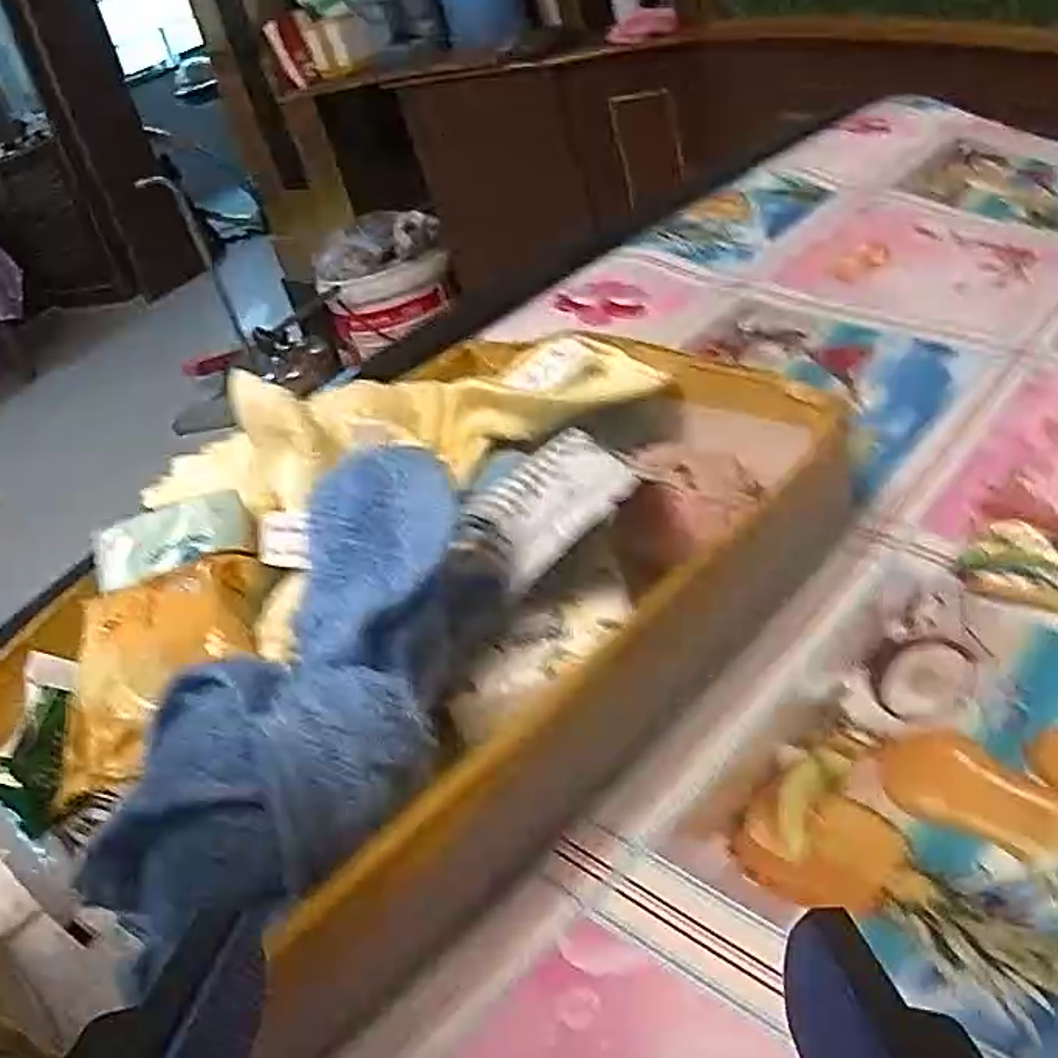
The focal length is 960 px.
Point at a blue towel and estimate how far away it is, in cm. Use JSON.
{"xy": [271, 772], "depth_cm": 18.6}
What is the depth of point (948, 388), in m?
0.340
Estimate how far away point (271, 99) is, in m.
1.933
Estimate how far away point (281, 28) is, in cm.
169.2
